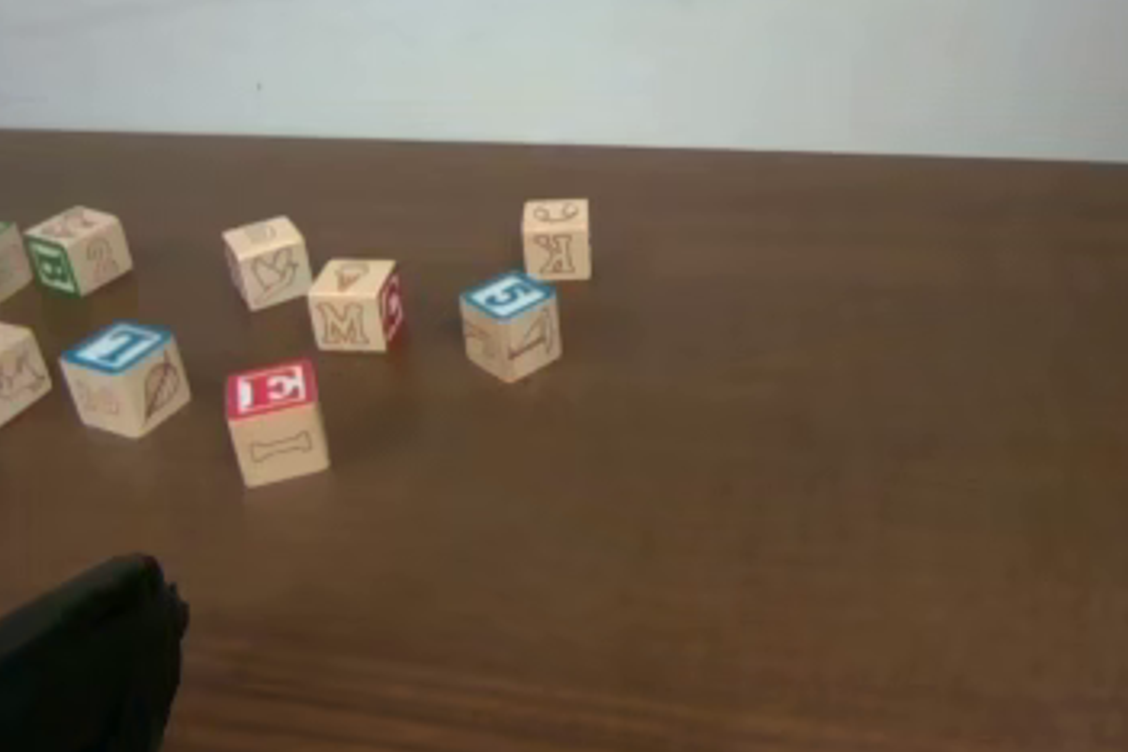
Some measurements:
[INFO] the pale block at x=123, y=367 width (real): 41 millimetres
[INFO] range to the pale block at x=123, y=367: 391 millimetres
